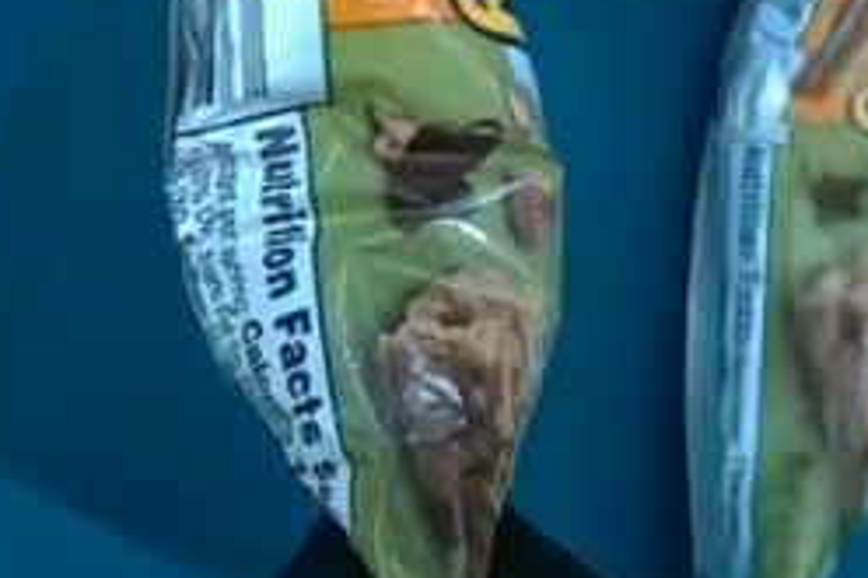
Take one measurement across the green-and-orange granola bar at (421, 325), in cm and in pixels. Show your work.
Real span ≈ 2.8 cm
Opposite edges: (204, 325), (554, 325)
Span in pixels = 554 − 204 = 350 px
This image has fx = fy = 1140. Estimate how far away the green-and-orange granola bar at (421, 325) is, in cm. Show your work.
Depth = focal length × real span / span in pixels = 1140 × 2.8 / 350 = 9.1 cm
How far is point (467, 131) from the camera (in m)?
0.089
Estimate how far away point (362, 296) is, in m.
0.084
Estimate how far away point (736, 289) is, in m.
0.169
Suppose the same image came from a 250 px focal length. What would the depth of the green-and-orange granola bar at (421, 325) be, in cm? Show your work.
Depth = focal length × real span / span in pixels = 250 × 2.8 / 350 = 2.0 cm
